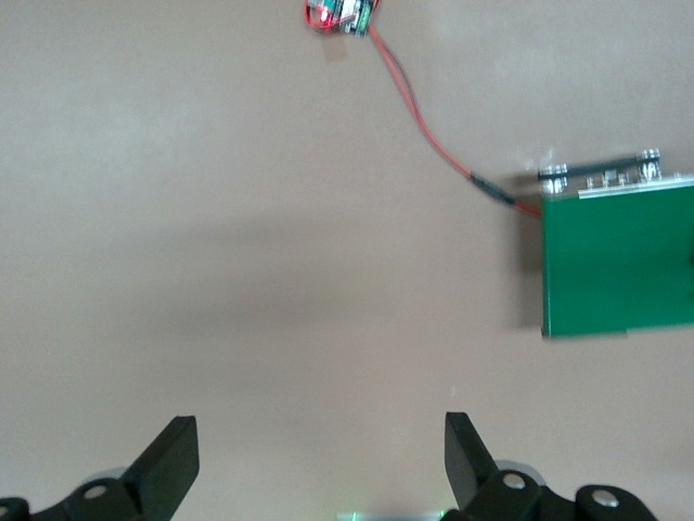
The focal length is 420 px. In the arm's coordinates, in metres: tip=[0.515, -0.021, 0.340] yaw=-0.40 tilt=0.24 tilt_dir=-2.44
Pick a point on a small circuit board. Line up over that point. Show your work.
Small circuit board: pixel (352, 16)
Spot straight below the gripper: (373, 229)
Offset right in the image ~ -0.019 m
Offset up in the image ~ 0.221 m
Image right, in the arm's axes = (cos(yaw), sin(yaw)) = (cos(-0.40), sin(-0.40)) = (0.921, -0.389)
Image up, in the arm's axes = (-sin(yaw), cos(yaw)) = (0.389, 0.921)
Move = offset right * image right + offset up * image up = -0.019 * (0.921, -0.389) + 0.221 * (0.389, 0.921) = (0.068, 0.211) m
Goal = tip + move = (0.515, -0.021) + (0.068, 0.211) = (0.583, 0.190) m
Length of the move = sqrt(0.068**2 + 0.211**2) = 0.222 m
Lined up before the move (within 0.02 m)? 0.222 >= 0.02, so no
